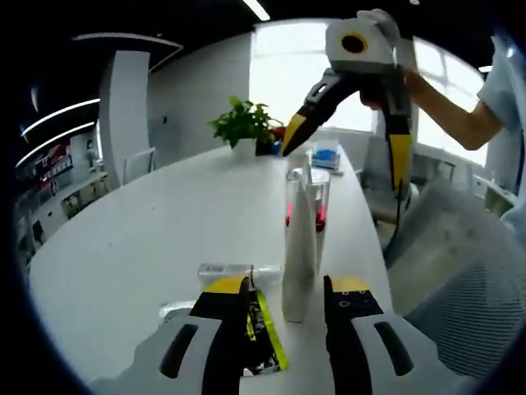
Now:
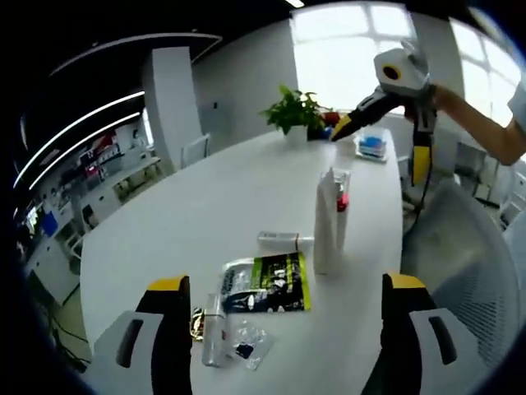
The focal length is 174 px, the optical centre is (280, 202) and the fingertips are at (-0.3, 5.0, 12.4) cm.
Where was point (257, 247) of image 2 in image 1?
[199, 285]
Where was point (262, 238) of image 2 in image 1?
[205, 273]
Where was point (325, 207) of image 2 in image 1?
[305, 218]
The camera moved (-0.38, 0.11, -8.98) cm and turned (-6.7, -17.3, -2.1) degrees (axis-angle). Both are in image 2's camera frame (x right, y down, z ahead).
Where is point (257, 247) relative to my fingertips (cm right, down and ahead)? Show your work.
Match in image 1: (199, 285)
Lens distortion: too large to triangulate
Depth by eye ~ 35.4 cm
Right of the camera = (x - centre x) * depth / focal length = (257 - 280) * 35.4 / 174 = -4.7 cm
Down from the camera = (y - centre y) * depth / focal length = (247 - 202) * 35.4 / 174 = 9.2 cm
Offset = (right, down, depth) - fingertips = (-4.7, 9.2, 35.4) - (-0.3, 5.0, 12.4) = (-4.4, 4.2, 23.0) cm
Between the fingers? no
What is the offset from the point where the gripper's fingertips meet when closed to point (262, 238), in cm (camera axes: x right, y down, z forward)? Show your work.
Match in image 1: (205, 273)
Lens distortion: too large to triangulate
Depth by eye ~ 34.2 cm
Right of the camera = (x - centre x) * depth / focal length = (262 - 280) * 34.2 / 174 = -3.5 cm
Down from the camera = (y - centre y) * depth / focal length = (238 - 202) * 34.2 / 174 = 7.1 cm
Offset = (right, down, depth) - fingertips = (-3.5, 7.1, 34.2) - (-0.3, 5.0, 12.4) = (-3.2, 2.1, 21.8) cm
Between the fingers? no
